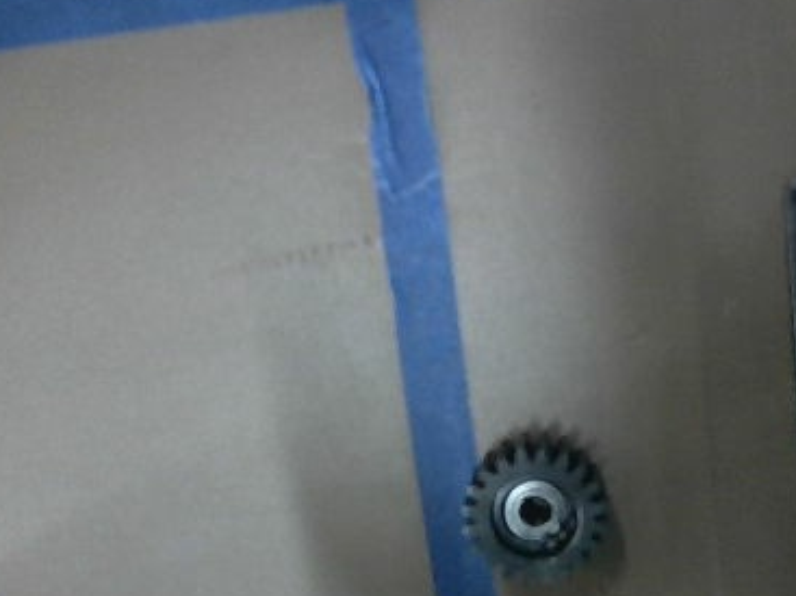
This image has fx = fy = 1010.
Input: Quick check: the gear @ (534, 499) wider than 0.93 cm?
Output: Yes.
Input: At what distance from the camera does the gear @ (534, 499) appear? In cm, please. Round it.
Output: The gear @ (534, 499) sits 15 cm from the camera.
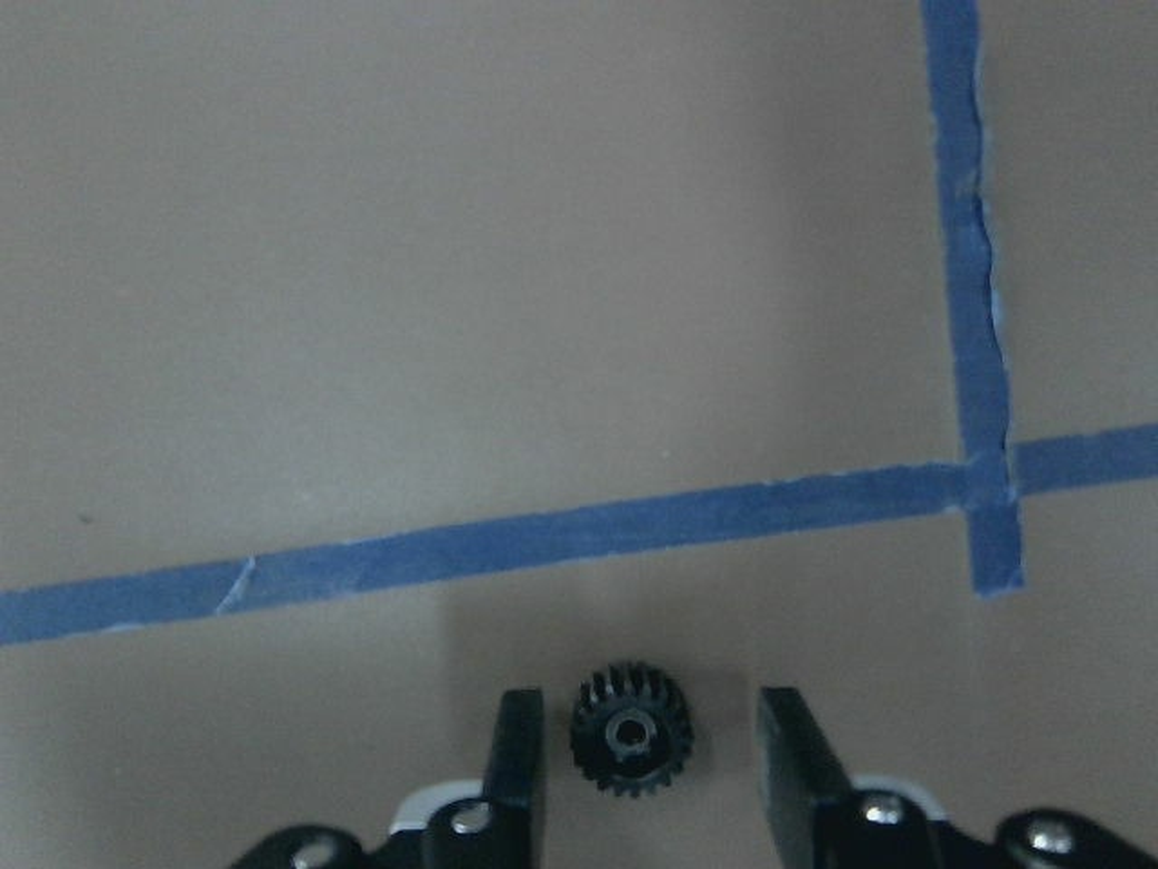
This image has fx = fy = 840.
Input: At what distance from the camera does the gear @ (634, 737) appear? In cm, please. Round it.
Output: The gear @ (634, 737) sits 15 cm from the camera.
